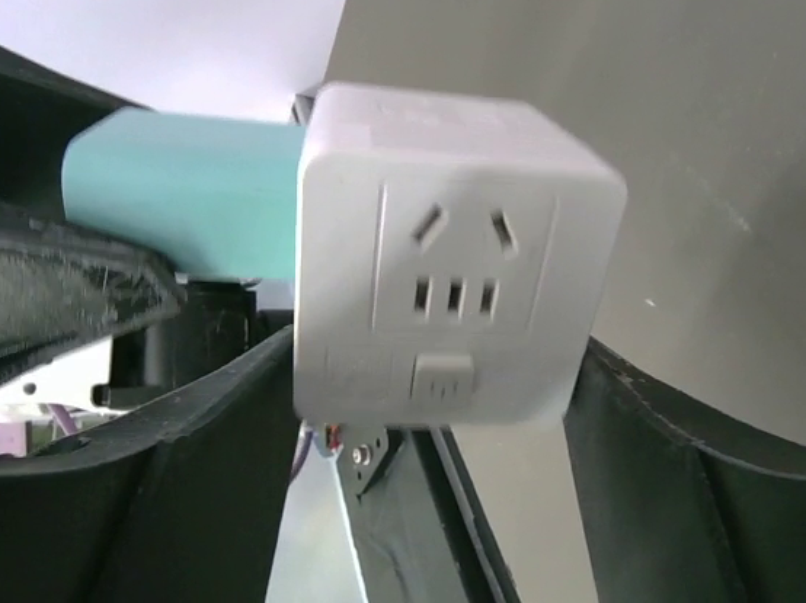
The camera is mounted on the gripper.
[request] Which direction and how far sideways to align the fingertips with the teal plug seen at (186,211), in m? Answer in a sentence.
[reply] Laterally, the teal plug seen at (186,211) lies away from the gripper tips by 0.045 meters to the left.
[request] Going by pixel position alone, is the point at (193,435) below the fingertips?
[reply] Yes.
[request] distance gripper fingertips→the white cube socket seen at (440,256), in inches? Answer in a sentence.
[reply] Measured from the fingertips, the white cube socket seen at (440,256) is 2.0 inches away.
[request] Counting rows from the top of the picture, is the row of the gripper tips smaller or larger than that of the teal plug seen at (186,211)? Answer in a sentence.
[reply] The row number is larger for the gripper tips.
